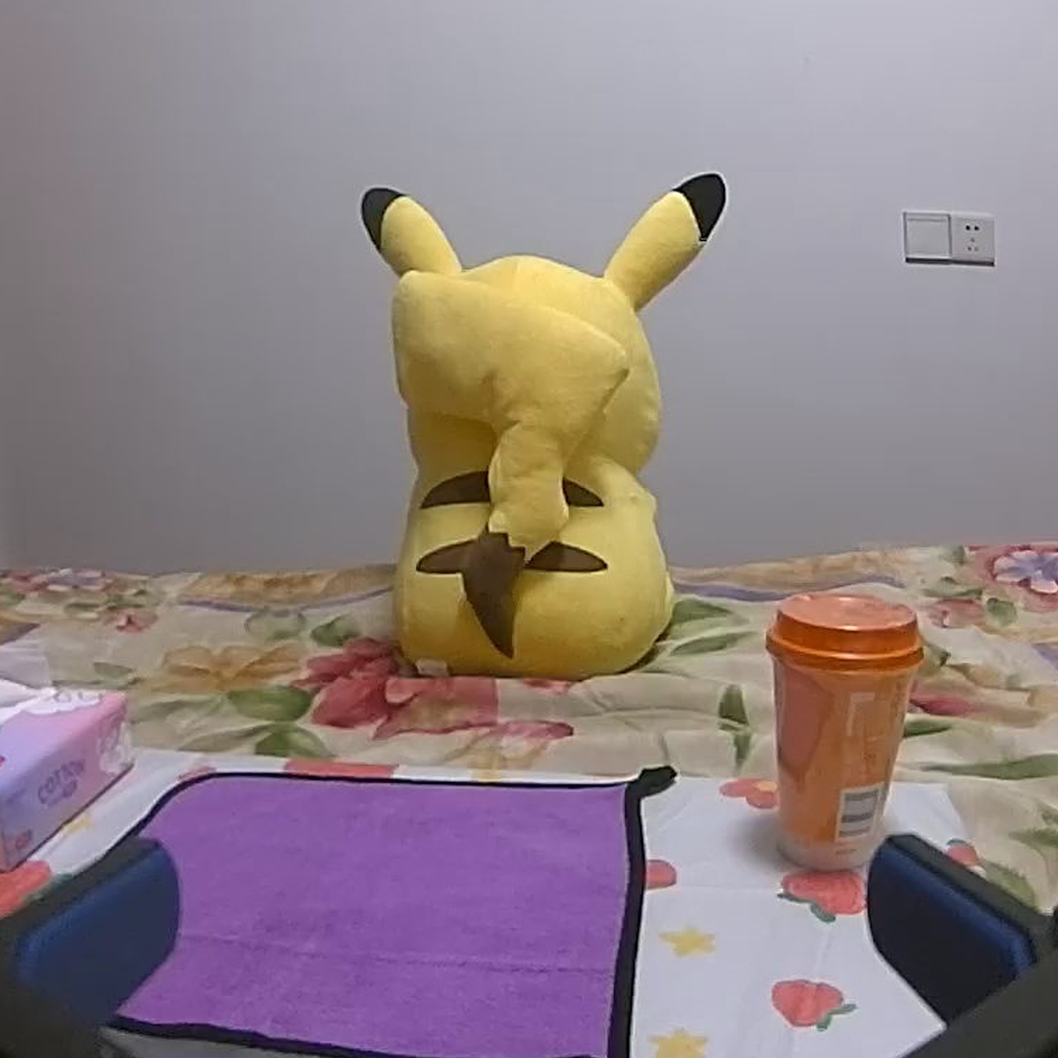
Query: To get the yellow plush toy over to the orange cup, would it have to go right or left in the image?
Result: Right
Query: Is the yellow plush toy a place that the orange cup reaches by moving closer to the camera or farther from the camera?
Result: Farther
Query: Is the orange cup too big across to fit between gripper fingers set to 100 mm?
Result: No
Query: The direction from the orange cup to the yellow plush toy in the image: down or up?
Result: Up
